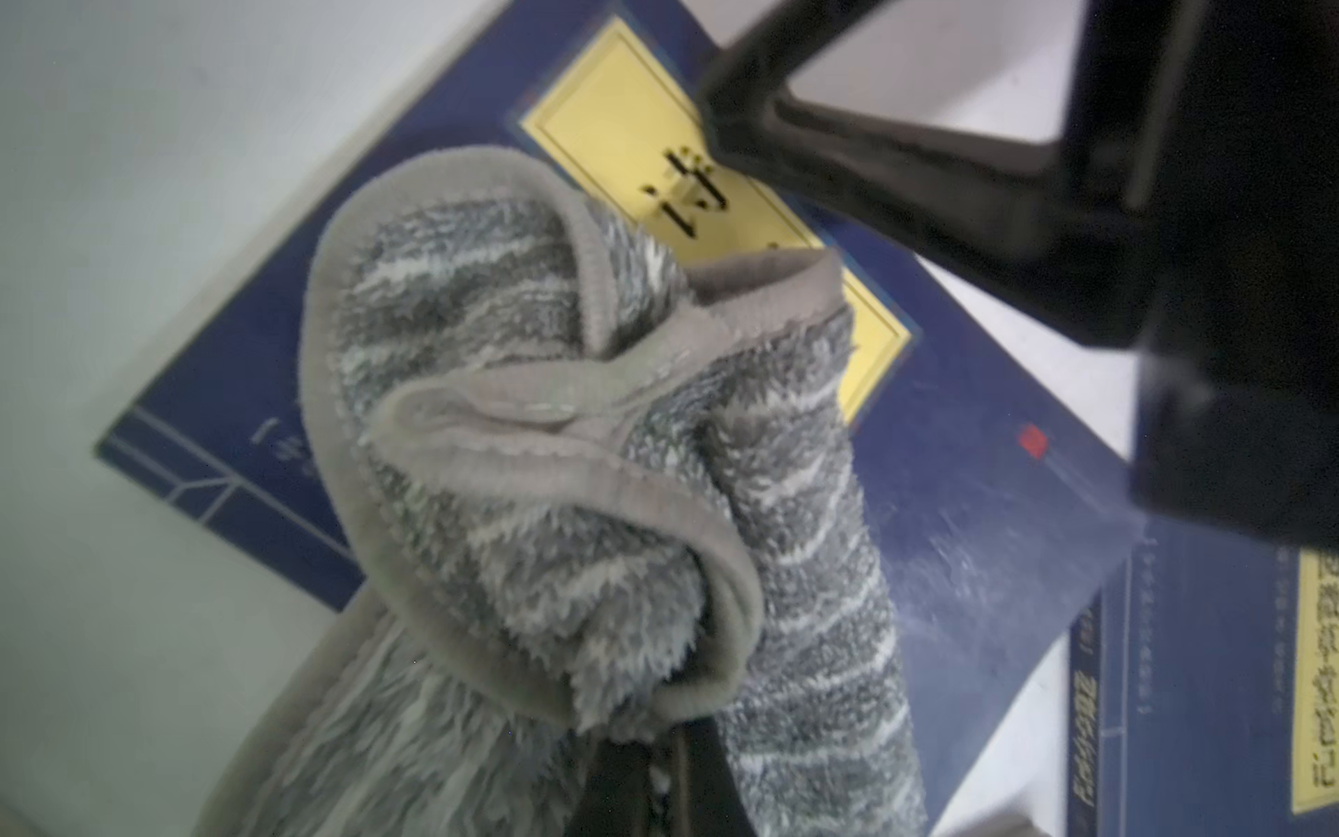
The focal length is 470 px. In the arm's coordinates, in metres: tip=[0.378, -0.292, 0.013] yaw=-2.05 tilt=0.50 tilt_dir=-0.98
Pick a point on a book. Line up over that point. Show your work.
Book: at (1001, 515)
Spot straight below the gripper: (654, 651)
Error right in the image ≈ 0.098 m
Error up in the image ≈ 0.023 m
Image right, in the arm's axes = (cos(yaw), sin(yaw)) = (cos(-2.05), sin(-2.05)) = (-0.461, -0.887)
Image up, in the arm's axes = (-sin(yaw), cos(yaw)) = (0.887, -0.461)
Move = error right * image right + error up * image up = 0.098 * (-0.461, -0.887) + 0.023 * (0.887, -0.461) = (-0.025, -0.098) m
New position = tip + move = (0.378, -0.292) + (-0.025, -0.098) = (0.353, -0.390) m
Distance to move = sqrt((-0.025)^2 + (-0.098)^2) = 0.101 m
Lined up already (within 0.02 m)? 0.101 >= 0.02, so no
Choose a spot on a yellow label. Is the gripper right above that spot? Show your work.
Yellow label: at (616, 123)
Spot straight below the gripper: (654, 651)
Error right in the image ≈ -0.007 m
Error up in the image ≈ 0.108 m
Image right, in the arm's axes = (cos(yaw), sin(yaw)) = (cos(-2.05), sin(-2.05)) = (-0.461, -0.887)
Image up, in the arm's axes = (-sin(yaw), cos(yaw)) = (0.887, -0.461)
Move = error right * image right + error up * image up = -0.007 * (-0.461, -0.887) + 0.108 * (0.887, -0.461) = (0.099, -0.044) m
New position = tip + move = (0.378, -0.292) + (0.099, -0.044) = (0.477, -0.336) m
Distance to move = sqrt(0.099^2 + (-0.044)^2) = 0.108 m
Lined up (within 0.02 m)? 0.108 >= 0.02, so no
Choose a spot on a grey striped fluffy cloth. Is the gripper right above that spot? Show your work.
Grey striped fluffy cloth: at (574, 416)
Spot straight below the gripper: (654, 651)
Error right in the image ≈ -0.019 m
Error up in the image ≈ 0.051 m
Image right, in the arm's axes = (cos(yaw), sin(yaw)) = (cos(-2.05), sin(-2.05)) = (-0.461, -0.887)
Image up, in the arm's axes = (-sin(yaw), cos(yaw)) = (0.887, -0.461)
Move = error right * image right + error up * image up = -0.019 * (-0.461, -0.887) + 0.051 * (0.887, -0.461) = (0.054, -0.007) m
New position = tip + move = (0.378, -0.292) + (0.054, -0.007) = (0.432, -0.299) m
Distance to move = sqrt(0.054^2 + (-0.007)^2) = 0.054 m
Lined up (within 0.02 m)? 0.054 >= 0.02, so no
